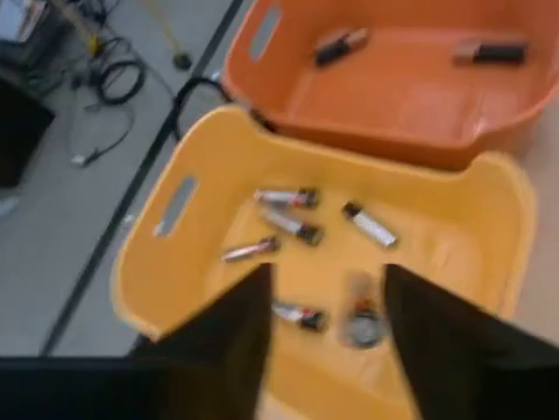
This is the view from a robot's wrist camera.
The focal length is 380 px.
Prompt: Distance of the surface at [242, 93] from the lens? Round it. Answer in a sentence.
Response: Judging by eye, the surface at [242, 93] is 0.25 meters from the camera.

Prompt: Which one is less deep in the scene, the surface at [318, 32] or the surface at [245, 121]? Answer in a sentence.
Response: Between the surface at [245, 121] and the surface at [318, 32], the nearer to the camera turns out to be the surface at [245, 121].

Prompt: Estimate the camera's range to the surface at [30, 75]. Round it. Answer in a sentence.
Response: From the lens, the surface at [30, 75] is about 2.27 meters away.

